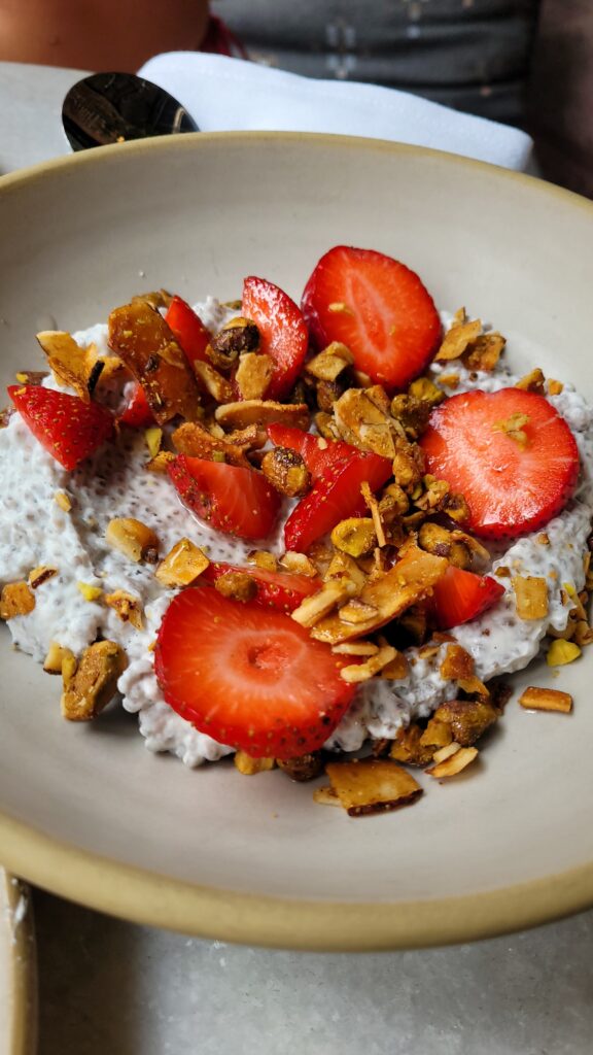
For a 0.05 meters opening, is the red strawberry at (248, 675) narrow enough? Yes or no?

yes

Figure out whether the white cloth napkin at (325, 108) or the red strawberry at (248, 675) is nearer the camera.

The red strawberry is in front.

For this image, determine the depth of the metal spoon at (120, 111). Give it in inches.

The metal spoon at (120, 111) sits about 18.8 inches away.

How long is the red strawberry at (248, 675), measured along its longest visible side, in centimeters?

4.5 centimeters.

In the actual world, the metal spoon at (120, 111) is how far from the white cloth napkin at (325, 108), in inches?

Around 3.0 inches.

